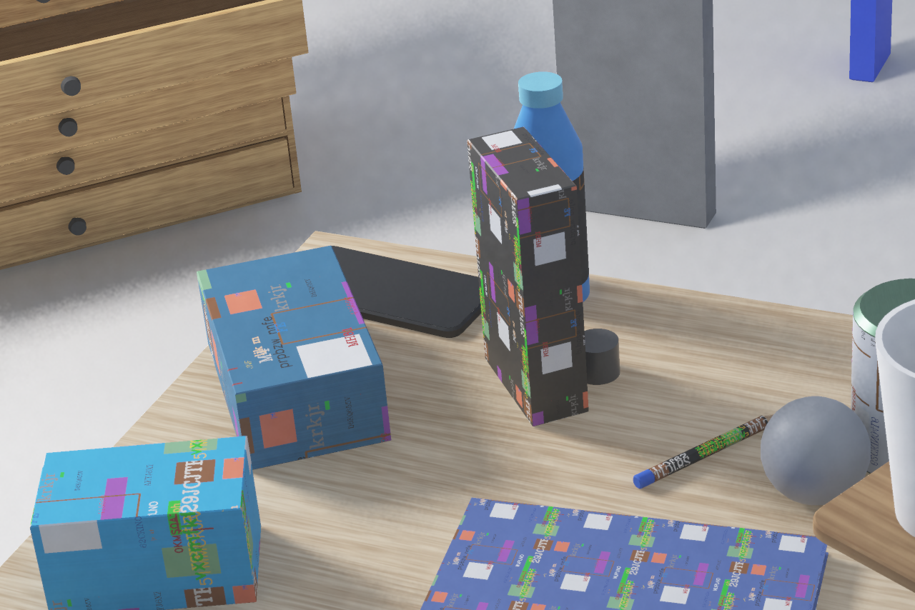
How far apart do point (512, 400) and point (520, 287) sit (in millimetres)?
110

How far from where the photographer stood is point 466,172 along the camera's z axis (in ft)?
11.464

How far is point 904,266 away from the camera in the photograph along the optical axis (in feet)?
10.327

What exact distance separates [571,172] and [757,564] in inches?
13.61

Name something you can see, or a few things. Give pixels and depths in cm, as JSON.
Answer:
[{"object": "phone", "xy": [410, 293], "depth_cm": 157.2}, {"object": "cylinder", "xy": [602, 356], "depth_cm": 145.7}]

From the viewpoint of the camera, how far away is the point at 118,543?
127.2 centimetres

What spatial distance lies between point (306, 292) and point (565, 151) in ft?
0.663

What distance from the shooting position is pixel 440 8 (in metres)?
4.051

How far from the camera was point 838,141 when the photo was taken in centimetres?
348.7

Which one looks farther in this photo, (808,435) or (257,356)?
(257,356)

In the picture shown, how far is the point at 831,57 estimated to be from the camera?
3749mm

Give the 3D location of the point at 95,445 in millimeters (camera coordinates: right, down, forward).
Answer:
(-485, 188, 2917)

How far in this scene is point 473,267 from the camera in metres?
1.613

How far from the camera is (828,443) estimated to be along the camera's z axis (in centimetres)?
129.7

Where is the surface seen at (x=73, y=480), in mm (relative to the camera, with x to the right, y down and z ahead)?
(-229, 105, 1299)

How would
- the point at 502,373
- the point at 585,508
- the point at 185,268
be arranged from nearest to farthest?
the point at 585,508 → the point at 502,373 → the point at 185,268

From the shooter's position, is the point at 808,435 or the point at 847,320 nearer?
the point at 808,435

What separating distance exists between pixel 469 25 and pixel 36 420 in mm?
1341
